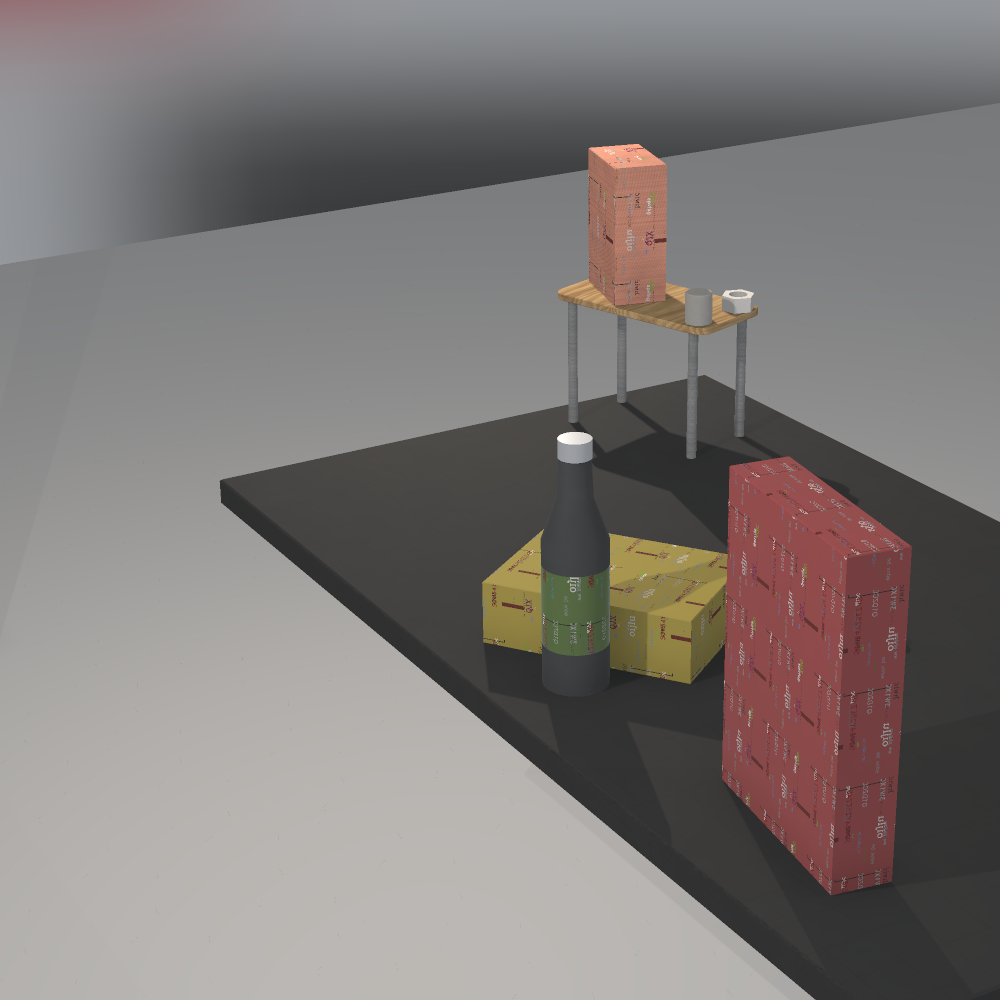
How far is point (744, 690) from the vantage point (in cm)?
174.3

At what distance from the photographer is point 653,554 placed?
6.808ft

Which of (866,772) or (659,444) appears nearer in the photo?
(866,772)

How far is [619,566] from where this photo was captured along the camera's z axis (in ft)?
6.731

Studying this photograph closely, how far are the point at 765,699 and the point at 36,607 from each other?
2.650 m

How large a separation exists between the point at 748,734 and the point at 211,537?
278.3 cm

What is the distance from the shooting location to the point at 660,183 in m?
2.428

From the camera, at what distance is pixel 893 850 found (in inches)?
65.23

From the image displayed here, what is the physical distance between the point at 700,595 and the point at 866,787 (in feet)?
1.299

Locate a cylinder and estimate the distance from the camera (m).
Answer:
(698, 307), 2.389 m

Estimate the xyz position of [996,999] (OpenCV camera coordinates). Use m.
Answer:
(0.345, 0.347, 1.547)

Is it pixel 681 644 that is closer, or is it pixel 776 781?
pixel 776 781

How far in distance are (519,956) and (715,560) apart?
1.174 metres

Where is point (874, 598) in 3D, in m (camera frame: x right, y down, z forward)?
(0.263, 0.069, 1.566)

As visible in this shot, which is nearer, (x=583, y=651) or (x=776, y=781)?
(x=776, y=781)

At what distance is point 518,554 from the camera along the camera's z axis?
2080mm

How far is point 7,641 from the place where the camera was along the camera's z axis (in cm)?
400.5

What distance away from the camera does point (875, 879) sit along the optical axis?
166.1cm
